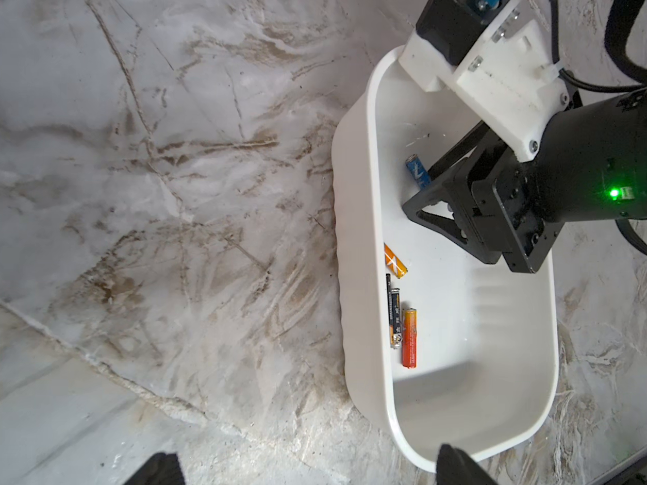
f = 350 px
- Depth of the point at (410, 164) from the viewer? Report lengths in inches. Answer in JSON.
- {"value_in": 11.6}
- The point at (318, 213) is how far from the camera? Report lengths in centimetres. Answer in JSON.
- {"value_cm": 25.6}
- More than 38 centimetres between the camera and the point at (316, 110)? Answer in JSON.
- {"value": false}
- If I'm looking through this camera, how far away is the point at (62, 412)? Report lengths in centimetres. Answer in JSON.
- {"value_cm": 16.7}
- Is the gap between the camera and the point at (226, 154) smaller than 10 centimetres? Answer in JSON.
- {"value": false}
